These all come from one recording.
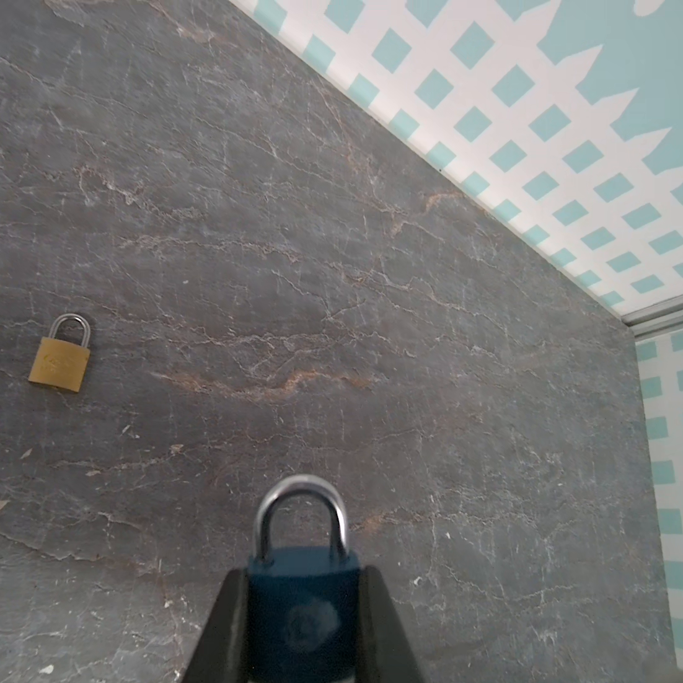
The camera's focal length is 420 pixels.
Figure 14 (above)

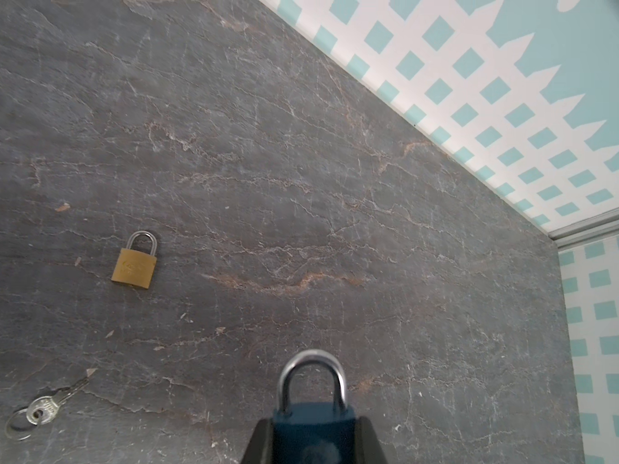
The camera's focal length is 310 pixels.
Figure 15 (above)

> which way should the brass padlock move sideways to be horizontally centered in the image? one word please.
Right
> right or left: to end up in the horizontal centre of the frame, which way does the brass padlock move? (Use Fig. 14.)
Right
